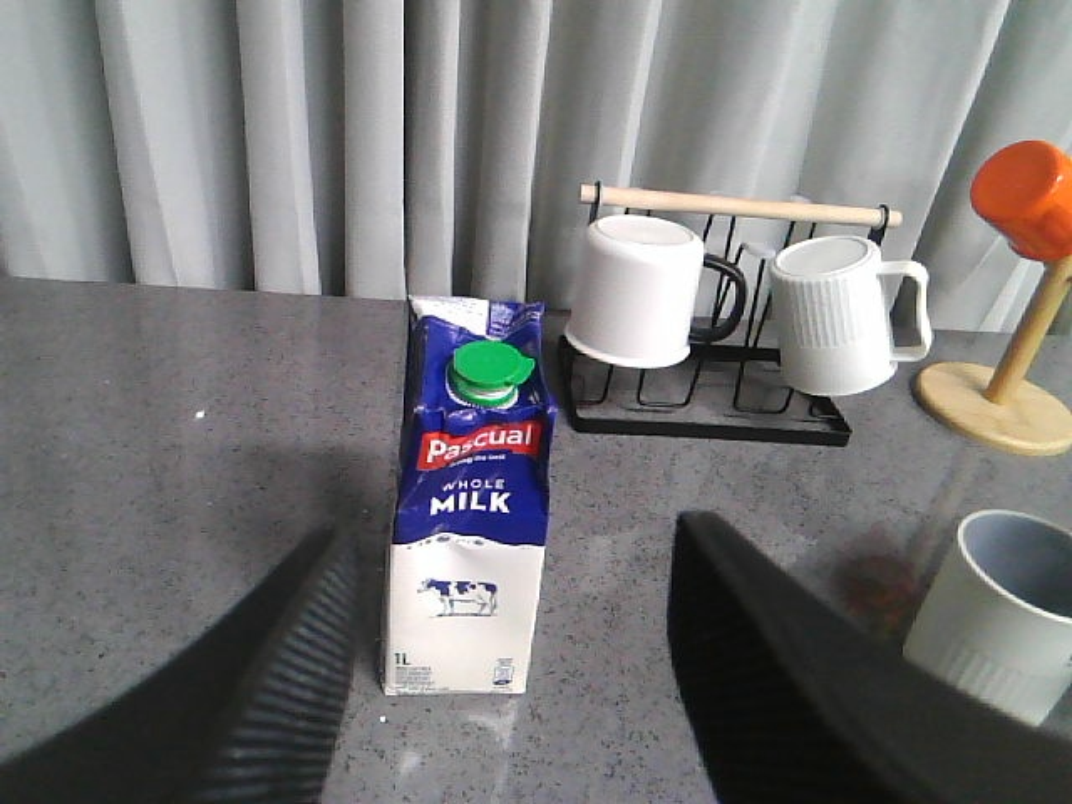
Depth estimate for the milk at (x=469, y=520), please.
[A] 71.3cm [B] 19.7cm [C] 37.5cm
C
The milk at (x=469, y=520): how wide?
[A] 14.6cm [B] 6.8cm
B
